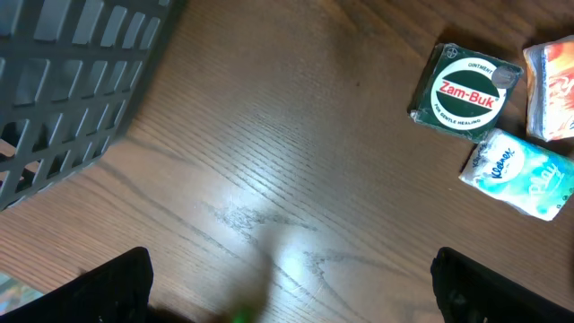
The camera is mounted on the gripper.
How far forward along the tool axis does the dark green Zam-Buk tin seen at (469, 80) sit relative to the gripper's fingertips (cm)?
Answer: The dark green Zam-Buk tin seen at (469, 80) is 16.1 centimetres ahead.
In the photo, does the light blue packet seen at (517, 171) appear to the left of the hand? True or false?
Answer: False
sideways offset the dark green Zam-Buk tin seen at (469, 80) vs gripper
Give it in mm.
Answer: 142 millimetres right or so.
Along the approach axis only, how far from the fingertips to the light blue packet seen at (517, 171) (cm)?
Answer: 13.6 centimetres along the approach axis.
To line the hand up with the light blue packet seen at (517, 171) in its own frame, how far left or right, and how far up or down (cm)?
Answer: The sideways and vertical offset from the gripper's axis to the light blue packet seen at (517, 171) is 18.5 centimetres right and 3.7 centimetres down.
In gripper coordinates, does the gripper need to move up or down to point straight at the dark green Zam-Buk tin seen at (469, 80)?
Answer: To aim directly at the dark green Zam-Buk tin seen at (469, 80), the end effector must shift, in its own frame, up.
